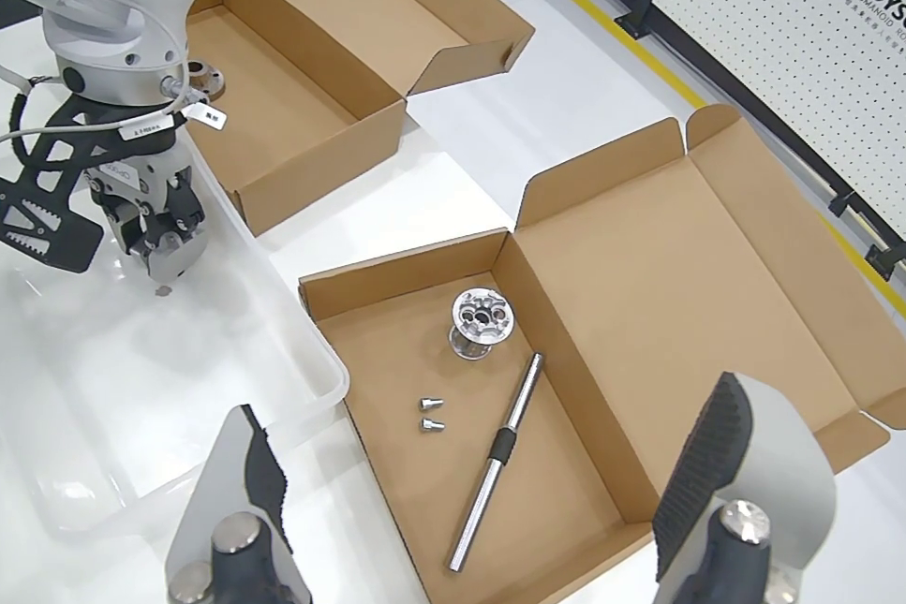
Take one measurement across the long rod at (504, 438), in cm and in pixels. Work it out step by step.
Real span ≈ 21.3 cm
Endpoints: (452, 571), (539, 353)
Span in pixels = √((539 - 452)² + (571 - 353)²) = 235 px
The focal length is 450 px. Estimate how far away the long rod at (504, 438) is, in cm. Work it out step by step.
Depth = focal length × real span / span in pixels = 450 × 21.3 / 235 = 40.8 cm
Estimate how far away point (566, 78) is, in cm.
157.9
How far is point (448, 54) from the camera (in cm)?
49.5
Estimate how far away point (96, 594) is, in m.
0.306
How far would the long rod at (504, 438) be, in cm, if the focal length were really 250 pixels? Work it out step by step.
Depth = focal length × real span / span in pixels = 250 × 21.3 / 235 = 22.7 cm
